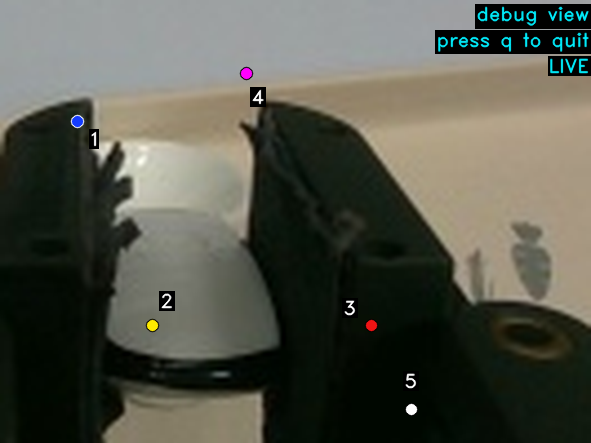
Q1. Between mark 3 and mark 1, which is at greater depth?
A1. Measured from the camera, the farther of mark 3 and mark 1 is mark 1.

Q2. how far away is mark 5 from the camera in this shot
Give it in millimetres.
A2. The distance from the camera to mark 5 is 85 millimetres.

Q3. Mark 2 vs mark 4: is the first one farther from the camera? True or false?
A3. False.

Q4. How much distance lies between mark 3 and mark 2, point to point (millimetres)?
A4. Between mark 3 and mark 2, the distance is 23 millimetres.

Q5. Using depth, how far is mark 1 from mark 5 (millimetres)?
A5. Measured in 3D, the distance from mark 1 to mark 5 is 46 millimetres.

